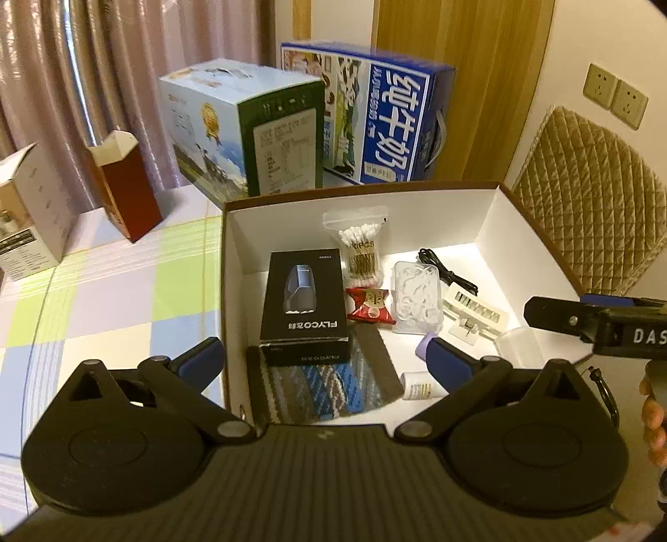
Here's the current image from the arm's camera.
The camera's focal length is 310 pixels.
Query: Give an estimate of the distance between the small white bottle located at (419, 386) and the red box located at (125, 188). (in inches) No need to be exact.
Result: 17 inches
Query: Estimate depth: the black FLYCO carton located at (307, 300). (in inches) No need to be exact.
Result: 12 inches
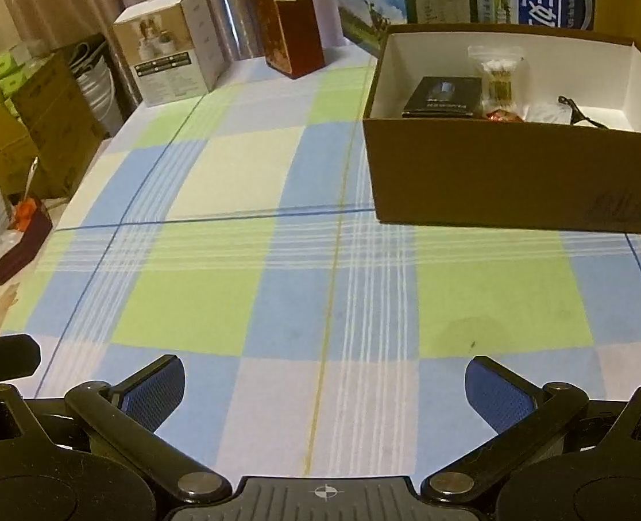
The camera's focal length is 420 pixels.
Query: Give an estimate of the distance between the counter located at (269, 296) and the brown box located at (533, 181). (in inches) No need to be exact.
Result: 10 inches
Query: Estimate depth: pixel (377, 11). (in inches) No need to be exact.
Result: 23 inches
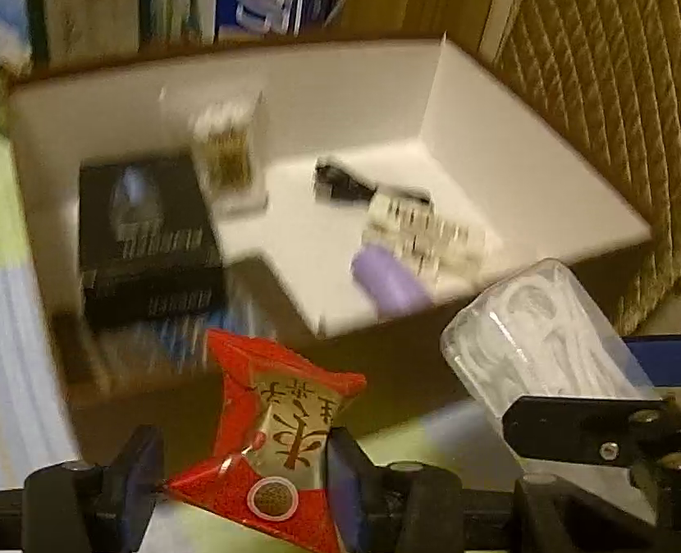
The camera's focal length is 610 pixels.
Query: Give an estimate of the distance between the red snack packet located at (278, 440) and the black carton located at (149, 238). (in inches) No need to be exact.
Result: 8 inches
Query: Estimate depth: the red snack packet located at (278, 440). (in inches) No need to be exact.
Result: 6 inches
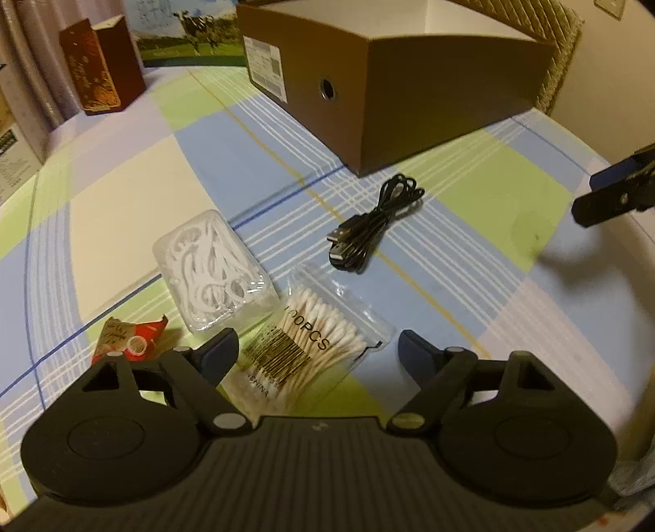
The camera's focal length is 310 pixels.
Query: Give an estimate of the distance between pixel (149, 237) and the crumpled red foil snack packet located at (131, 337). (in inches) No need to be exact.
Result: 4 inches
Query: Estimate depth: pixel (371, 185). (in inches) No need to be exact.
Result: 10 inches
